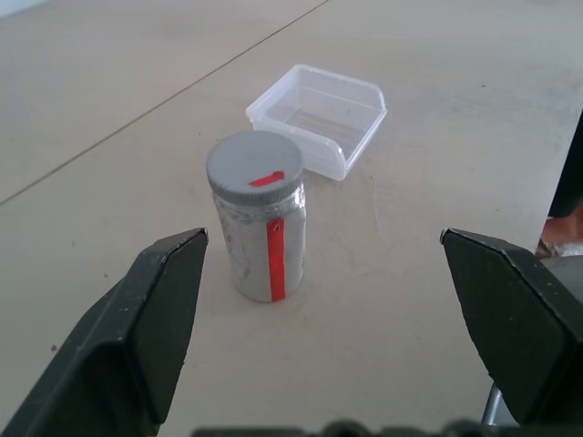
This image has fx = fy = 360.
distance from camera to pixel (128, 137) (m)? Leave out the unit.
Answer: 0.356
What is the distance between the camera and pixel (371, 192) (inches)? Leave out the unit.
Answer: 12.1
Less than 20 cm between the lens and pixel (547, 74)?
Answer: No
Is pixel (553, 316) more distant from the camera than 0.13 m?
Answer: No
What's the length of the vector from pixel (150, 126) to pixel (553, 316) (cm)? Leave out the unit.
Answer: 37.7
